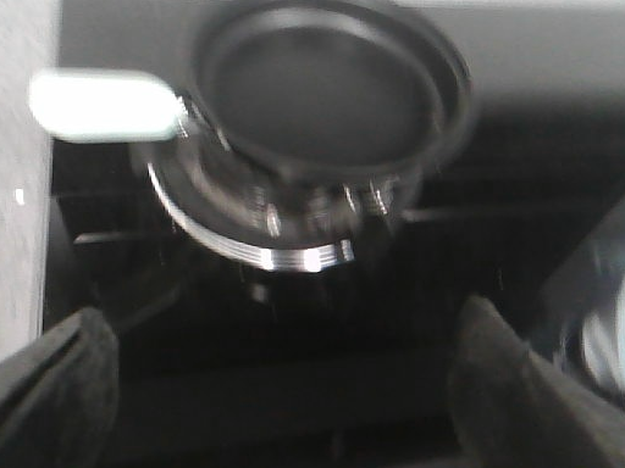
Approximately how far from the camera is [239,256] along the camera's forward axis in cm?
35.7

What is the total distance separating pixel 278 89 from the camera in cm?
35.0

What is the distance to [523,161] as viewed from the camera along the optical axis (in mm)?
443

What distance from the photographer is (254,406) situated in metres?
0.317

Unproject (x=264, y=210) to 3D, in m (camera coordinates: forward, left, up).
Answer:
(0.366, 0.030, 0.015)

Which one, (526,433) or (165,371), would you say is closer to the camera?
(526,433)

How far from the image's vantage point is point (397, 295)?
1.206 ft

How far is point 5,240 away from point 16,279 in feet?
0.090

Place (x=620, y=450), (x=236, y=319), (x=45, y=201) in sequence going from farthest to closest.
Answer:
(x=45, y=201) > (x=236, y=319) > (x=620, y=450)

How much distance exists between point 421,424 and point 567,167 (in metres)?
0.231

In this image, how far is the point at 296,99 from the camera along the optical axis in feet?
1.141

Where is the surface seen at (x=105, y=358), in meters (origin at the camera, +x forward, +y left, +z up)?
(0.102, 0.035, -0.021)

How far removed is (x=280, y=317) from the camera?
0.346m

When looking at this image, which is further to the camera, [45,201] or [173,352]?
[45,201]

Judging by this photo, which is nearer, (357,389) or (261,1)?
(357,389)

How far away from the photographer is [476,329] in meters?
0.108

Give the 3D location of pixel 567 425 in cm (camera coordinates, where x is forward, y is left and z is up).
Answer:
(8.1, -3.4, -2.5)

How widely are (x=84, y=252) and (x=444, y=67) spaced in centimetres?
23.9

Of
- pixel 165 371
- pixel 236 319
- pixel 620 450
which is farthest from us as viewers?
pixel 236 319

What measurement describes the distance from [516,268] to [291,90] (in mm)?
185

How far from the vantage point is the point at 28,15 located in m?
0.447

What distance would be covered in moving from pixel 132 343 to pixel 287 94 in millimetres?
165
